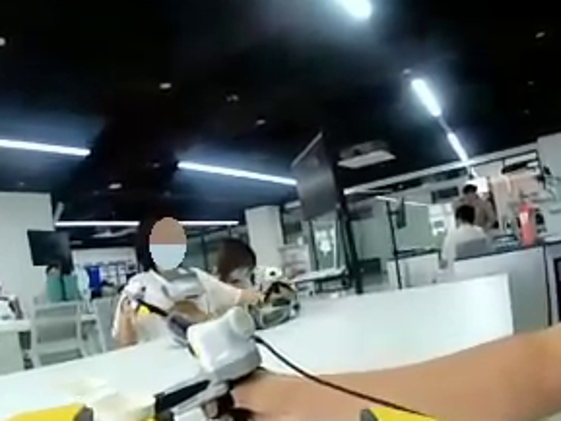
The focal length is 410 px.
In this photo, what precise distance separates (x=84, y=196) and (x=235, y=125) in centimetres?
280.4

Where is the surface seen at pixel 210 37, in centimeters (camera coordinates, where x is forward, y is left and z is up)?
(290.8, 51.0, 132.5)

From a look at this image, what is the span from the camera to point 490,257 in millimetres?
2746

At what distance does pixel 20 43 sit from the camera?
228.0cm

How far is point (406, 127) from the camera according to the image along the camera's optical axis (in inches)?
213.80

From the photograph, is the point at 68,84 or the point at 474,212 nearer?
the point at 68,84

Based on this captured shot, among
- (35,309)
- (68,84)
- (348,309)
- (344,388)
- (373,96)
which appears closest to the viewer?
(344,388)

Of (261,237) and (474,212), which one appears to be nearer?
(474,212)

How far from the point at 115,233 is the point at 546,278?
18.305ft

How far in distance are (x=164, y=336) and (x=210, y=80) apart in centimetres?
267.0

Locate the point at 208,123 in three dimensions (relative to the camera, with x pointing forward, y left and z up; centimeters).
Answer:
(438.8, 77.8, 96.3)

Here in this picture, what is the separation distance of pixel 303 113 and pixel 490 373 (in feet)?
14.532

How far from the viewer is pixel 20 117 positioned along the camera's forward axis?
126.22 inches

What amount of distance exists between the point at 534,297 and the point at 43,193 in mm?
6328

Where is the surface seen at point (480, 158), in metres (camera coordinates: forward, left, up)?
(6.217, -3.341, 0.882)

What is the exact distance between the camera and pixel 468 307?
3.527ft

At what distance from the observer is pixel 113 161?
484.9cm

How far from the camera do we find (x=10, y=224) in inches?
199.29

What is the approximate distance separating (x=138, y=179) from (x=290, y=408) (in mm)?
5659

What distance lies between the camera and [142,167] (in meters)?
5.266

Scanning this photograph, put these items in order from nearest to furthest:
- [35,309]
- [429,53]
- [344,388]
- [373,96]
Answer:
[344,388], [35,309], [429,53], [373,96]

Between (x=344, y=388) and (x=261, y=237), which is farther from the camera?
(x=261, y=237)

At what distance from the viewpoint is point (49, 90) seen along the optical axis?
2955 mm
